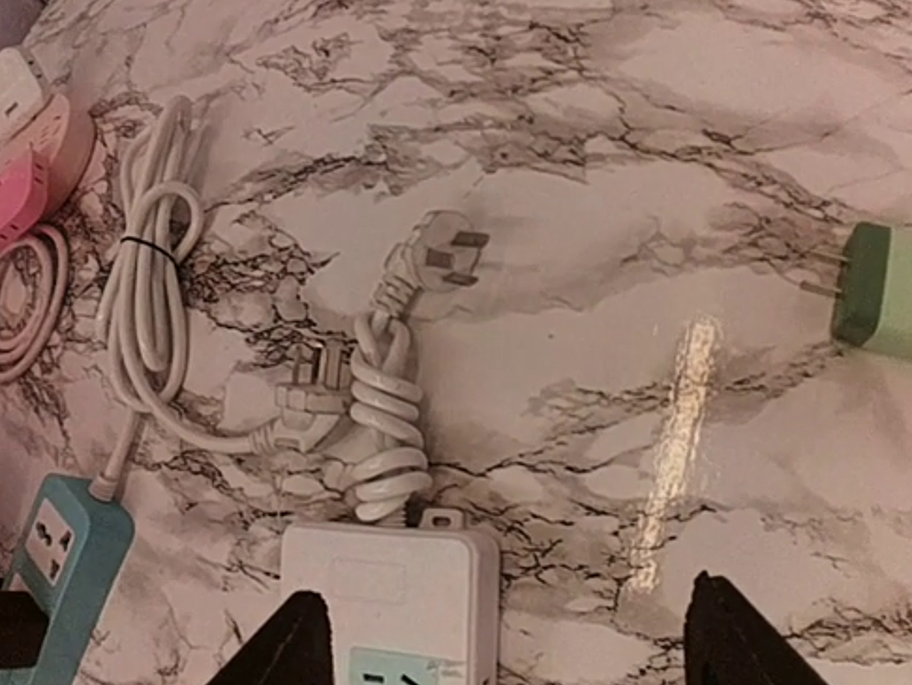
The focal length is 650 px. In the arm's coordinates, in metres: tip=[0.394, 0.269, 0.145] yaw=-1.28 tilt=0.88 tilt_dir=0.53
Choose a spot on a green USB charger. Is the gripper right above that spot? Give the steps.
Green USB charger: pixel (899, 286)
Where the gripper would land: (603, 578)
Gap right in the image ≈ 0.114 m
Gap up in the image ≈ 0.088 m
Image right, in the arm's axes = (cos(yaw), sin(yaw)) = (cos(-1.28), sin(-1.28)) = (0.287, -0.958)
Image up, in the arm's axes = (-sin(yaw), cos(yaw)) = (0.958, 0.287)
Move = gap right * image right + gap up * image up = 0.114 * (0.287, -0.958) + 0.088 * (0.958, 0.287) = (0.117, -0.084) m
New position = tip + move = (0.394, 0.269) + (0.117, -0.084) = (0.511, 0.185) m
Distance to move = sqrt(0.117^2 + (-0.084)^2) = 0.144 m
Lined up (within 0.02 m)? 0.144 >= 0.02, so no
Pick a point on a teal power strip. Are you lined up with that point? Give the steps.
Teal power strip: pixel (70, 554)
Where the gripper would land: (603, 578)
Gap right in the image ≈ -0.245 m
Gap up in the image ≈ -0.007 m (measured in the arm's xy plane; from this camera angle, the point appears above the landing spot)
Image right, in the arm's axes = (cos(yaw), sin(yaw)) = (cos(-1.28), sin(-1.28)) = (0.287, -0.958)
Image up, in the arm's axes = (-sin(yaw), cos(yaw)) = (0.958, 0.287)
Move = gap right * image right + gap up * image up = -0.245 * (0.287, -0.958) + (-0.007) * (0.958, 0.287) = (-0.077, 0.233) m
New position = tip + move = (0.394, 0.269) + (-0.077, 0.233) = (0.317, 0.502) m
Distance to move = sqrt((-0.077)^2 + 0.233^2) = 0.245 m
Lined up (within 0.02 m)? 0.245 >= 0.02, so no
